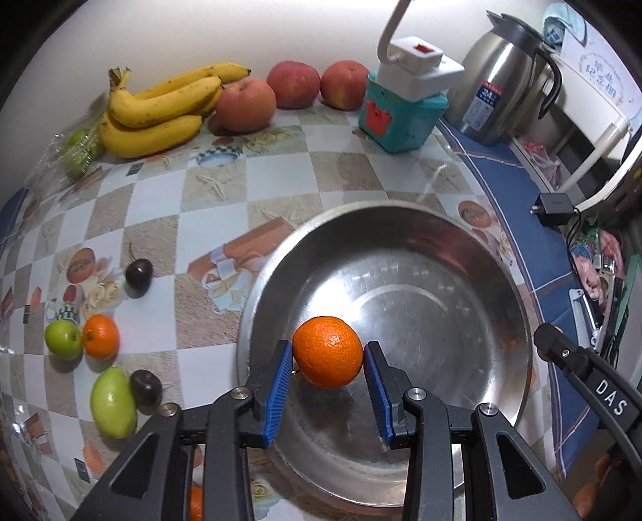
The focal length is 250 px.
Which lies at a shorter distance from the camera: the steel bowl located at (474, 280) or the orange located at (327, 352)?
the orange
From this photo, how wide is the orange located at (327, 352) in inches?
approx. 1.4 inches
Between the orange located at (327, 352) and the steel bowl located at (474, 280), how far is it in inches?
approx. 6.5 inches
